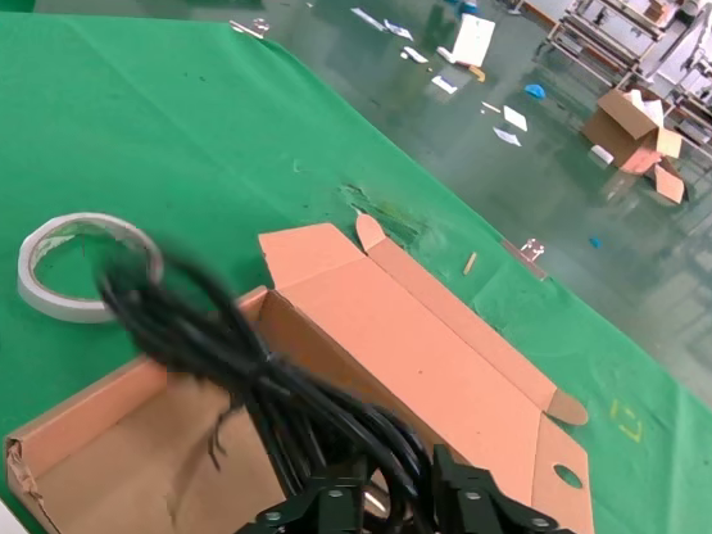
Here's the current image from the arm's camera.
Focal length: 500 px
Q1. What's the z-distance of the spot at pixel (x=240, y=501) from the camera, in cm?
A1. 29.8 centimetres.

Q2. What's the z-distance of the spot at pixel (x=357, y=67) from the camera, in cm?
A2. 307.9 centimetres.

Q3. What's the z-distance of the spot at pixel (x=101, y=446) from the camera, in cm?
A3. 28.8 centimetres.

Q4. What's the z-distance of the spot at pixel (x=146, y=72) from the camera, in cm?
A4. 57.6 centimetres.

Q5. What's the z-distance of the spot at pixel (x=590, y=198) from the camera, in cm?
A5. 336.4 centimetres.

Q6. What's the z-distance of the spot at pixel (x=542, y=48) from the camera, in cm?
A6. 580.6 centimetres.

